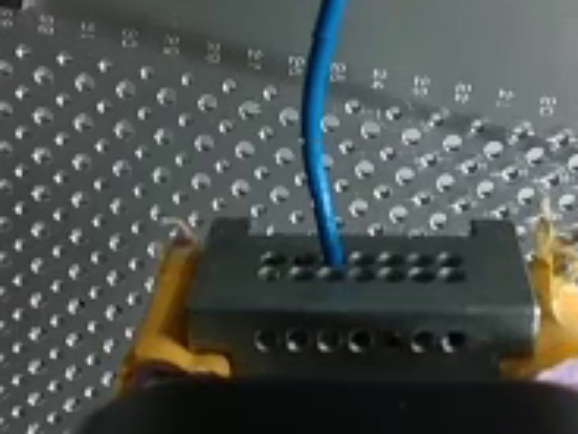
Let me know the depth of pixel [466, 306]. Use millimetres. Digits only.
118
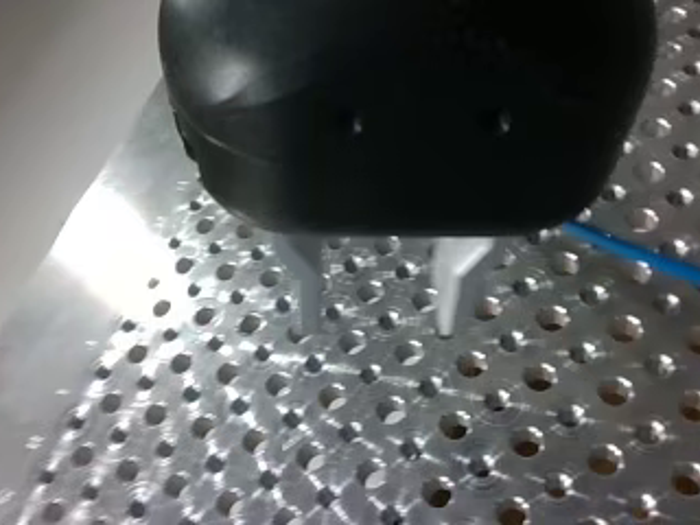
Let me know the depth of pixel [543, 283]. Use millimetres. Digits only.
213
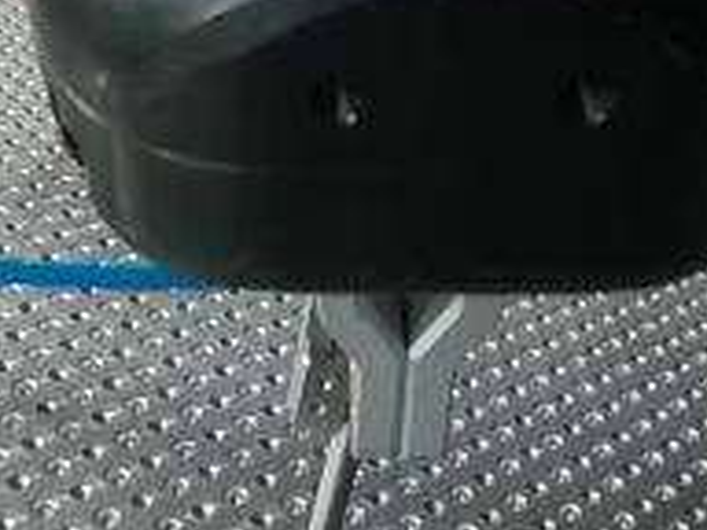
Let me know the depth of pixel [598, 483]. Use millimetres. Digits only.
418
